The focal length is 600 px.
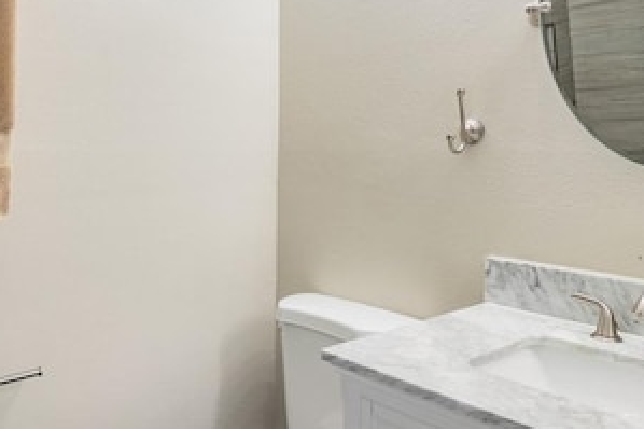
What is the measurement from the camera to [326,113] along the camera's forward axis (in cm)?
180

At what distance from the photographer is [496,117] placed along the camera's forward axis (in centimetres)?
143

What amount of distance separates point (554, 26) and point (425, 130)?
0.38m

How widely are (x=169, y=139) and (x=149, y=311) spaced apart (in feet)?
1.58

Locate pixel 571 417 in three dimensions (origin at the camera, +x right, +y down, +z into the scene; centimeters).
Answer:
(33, 27, 88)

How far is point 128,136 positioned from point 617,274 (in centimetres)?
118

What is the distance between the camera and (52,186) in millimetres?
1421

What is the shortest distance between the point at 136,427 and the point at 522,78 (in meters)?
1.33

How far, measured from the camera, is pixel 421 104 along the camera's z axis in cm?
156

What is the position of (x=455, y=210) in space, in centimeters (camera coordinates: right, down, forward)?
(32, -2, 152)

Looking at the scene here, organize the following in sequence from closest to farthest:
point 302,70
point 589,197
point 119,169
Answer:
point 589,197
point 119,169
point 302,70

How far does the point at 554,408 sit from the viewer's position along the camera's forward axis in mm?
905

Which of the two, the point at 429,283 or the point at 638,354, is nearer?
the point at 638,354

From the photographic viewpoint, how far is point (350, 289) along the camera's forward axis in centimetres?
177

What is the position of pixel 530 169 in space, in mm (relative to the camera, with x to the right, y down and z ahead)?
(453, -105, 1380)

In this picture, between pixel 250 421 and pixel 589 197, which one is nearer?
pixel 589 197

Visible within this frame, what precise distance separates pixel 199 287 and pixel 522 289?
888 millimetres

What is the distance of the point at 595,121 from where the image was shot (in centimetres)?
129

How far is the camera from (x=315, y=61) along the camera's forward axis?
181 centimetres

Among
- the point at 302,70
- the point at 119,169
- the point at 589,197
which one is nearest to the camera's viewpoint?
the point at 589,197

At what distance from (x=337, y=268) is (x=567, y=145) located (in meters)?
0.73

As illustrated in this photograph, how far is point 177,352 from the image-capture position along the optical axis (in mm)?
1736
